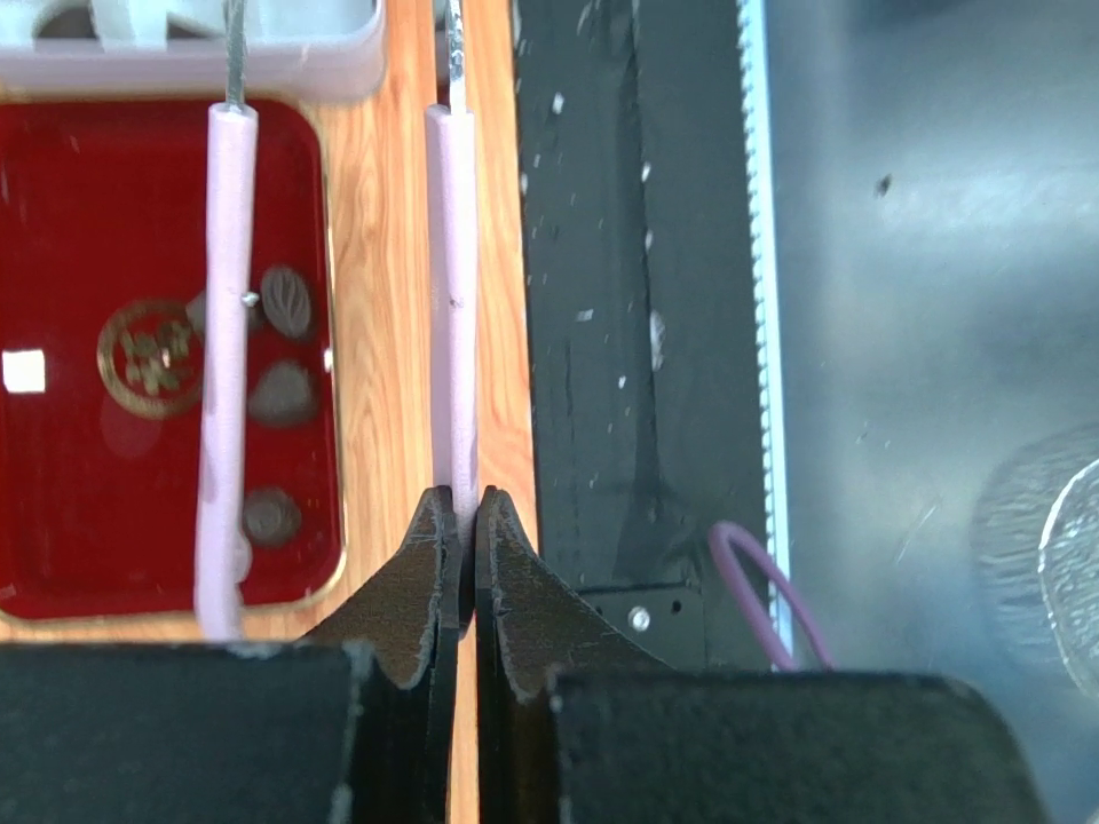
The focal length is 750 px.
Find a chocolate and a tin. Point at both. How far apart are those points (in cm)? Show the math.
Chocolate: at (281, 396), depth ≈ 34.2 cm
Tin: at (153, 72), depth ≈ 31.7 cm
Offset across the image ≈ 14.7 cm
Depth offset = 34.2 - 31.7 = 2.5 cm
Distance = √(offset across the image² + depth offset²) = √(14.7² + 2.5²) = 14.9 cm
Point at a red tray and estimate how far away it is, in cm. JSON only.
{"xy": [40, 516], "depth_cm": 34.7}
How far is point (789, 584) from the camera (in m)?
0.381
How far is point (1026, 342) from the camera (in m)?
0.391
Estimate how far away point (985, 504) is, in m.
0.390
